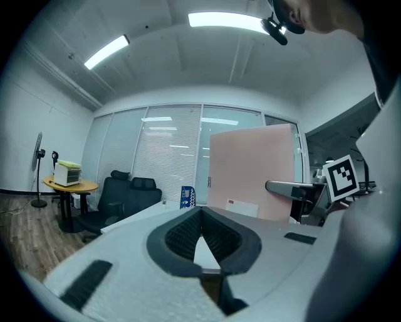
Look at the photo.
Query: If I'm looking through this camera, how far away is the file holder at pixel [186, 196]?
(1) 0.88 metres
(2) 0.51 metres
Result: 1
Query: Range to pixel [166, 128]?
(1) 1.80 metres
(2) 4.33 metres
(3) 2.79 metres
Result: 1
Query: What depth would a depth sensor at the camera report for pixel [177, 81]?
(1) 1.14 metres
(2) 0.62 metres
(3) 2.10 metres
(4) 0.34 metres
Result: 3
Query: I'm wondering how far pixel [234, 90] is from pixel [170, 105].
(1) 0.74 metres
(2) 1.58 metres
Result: 2
